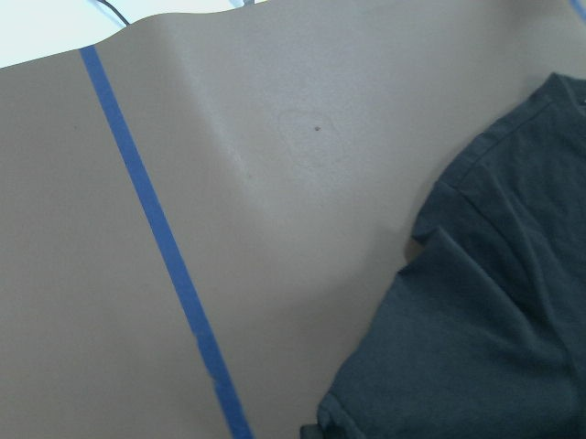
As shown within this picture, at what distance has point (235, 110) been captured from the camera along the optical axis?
0.289 m

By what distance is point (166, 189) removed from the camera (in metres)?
0.262

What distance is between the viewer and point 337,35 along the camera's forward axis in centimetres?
32.4

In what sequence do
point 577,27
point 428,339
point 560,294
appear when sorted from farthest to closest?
point 577,27
point 560,294
point 428,339

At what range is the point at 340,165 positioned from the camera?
0.939 ft

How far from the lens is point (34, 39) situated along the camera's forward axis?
1.335 feet

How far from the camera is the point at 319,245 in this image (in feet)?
0.866

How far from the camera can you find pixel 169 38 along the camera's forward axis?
11.73 inches

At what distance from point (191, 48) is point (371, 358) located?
23.8 centimetres

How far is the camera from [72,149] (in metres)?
0.263

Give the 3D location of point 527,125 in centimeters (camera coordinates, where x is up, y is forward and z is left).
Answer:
(7.1, 31.1, -17.2)

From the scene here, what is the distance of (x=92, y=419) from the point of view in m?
0.215

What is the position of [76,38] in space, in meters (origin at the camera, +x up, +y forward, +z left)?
(0.179, 0.415, 0.212)

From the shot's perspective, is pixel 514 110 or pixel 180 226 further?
pixel 514 110

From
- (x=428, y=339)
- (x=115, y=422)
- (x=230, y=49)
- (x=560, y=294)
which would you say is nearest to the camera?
(x=115, y=422)

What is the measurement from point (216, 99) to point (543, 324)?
0.251 meters

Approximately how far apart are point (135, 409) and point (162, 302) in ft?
0.183

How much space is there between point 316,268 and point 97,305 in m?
0.125

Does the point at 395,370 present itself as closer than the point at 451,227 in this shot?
Yes

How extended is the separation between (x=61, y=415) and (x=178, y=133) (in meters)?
0.173

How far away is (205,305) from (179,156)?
0.097 meters

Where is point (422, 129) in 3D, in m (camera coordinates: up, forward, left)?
(0.067, 0.307, -0.093)

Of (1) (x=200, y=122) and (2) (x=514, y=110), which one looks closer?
(1) (x=200, y=122)
